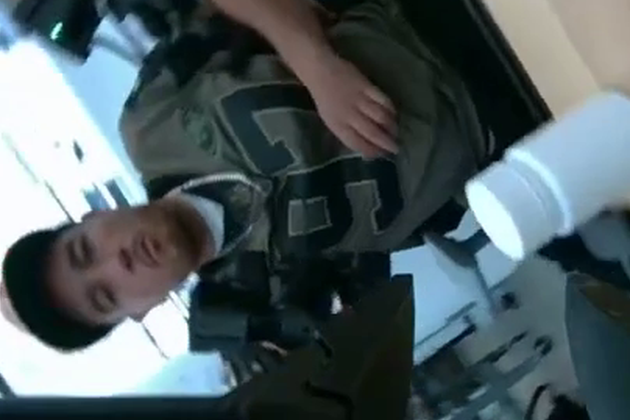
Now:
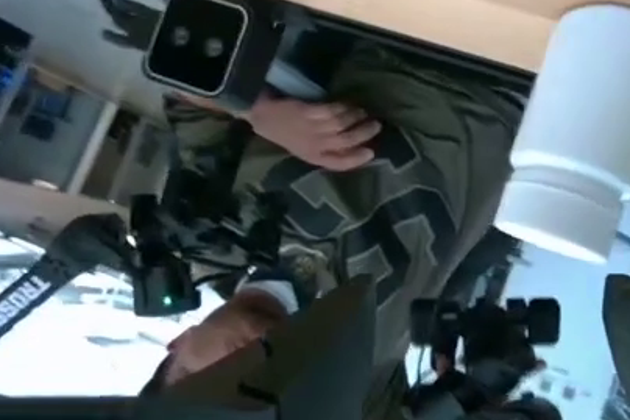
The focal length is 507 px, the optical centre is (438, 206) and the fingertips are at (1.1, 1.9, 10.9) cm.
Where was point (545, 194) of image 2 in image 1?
[521, 185]
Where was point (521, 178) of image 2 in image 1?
[512, 164]
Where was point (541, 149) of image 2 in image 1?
[540, 157]
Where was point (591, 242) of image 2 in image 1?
[527, 240]
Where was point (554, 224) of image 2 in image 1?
[513, 208]
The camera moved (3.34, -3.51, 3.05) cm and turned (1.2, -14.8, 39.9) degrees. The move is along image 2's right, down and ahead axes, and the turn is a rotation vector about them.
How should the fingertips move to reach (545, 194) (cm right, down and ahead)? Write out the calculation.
Same point in image 1: (521, 185)
Lens distortion: small
Corrected for the turn = (521, 185) rotated by (-1.2, 14.8, -39.9) degrees = (621, 96)
Parallax in y = 96 - 194 = -98 px
Pixels from centre = 96 - 206 = -110 px
Depth = (focal length * move down - pixels from centre * move ahead) / parallax = (507 * (-3.51) - (-110) * 3.05) / (-98) = (-1779.57 - (-335.5)) / (-98) = -1444.07 / (-98) = 14.7 cm
Right of the camera = (x - centre x) * depth / focal length = (545 - 438) * 14.7 / 507 = 3.1 cm
Down from the camera = (y - centre y) * depth / focal length = (194 - 206) * 14.7 / 507 = -0.3 cm
From the fingertips = (right, down, depth) - fingertips = (3.1, -0.3, 14.7) - (1.1, 1.9, 10.9) = (2.0, -2.2, 3.8) cm
Would closing now pinch that exact spot? no
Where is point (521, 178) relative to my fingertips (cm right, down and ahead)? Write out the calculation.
Same point in image 1: (512, 164)
Lens distortion: small
Corrected for the turn = (512, 164) rotated by (-1.2, 14.8, -39.9) degrees = (598, 86)
Parallax in y = 86 - 178 = -92 px
Pixels from centre = 86 - 206 = -120 px
Depth = (focal length * move down - pixels from centre * move ahead) / parallax = (507 * (-3.51) - (-120) * 3.05) / (-92) = (-1779.57 - (-366)) / (-92) = -1413.57 / (-92) = 15.4 cm
Right of the camera = (x - centre x) * depth / focal length = (521 - 438) * 15.4 / 507 = 2.5 cm
Down from the camera = (y - centre y) * depth / focal length = (178 - 206) * 15.4 / 507 = -0.9 cm
From the fingertips = (right, down, depth) - fingertips = (2.5, -0.9, 15.4) - (1.1, 1.9, 10.9) = (1.4, -2.8, 4.5) cm
Would closing now pinch that exact spot? no
